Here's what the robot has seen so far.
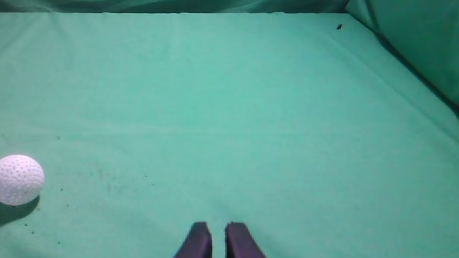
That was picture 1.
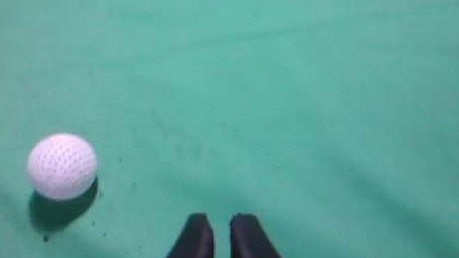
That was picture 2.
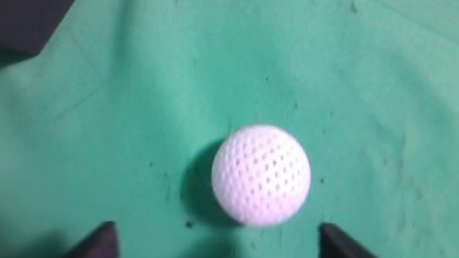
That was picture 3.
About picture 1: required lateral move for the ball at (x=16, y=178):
left
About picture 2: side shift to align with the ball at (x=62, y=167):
left by 0.085 m
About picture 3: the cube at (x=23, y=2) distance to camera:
0.143 m
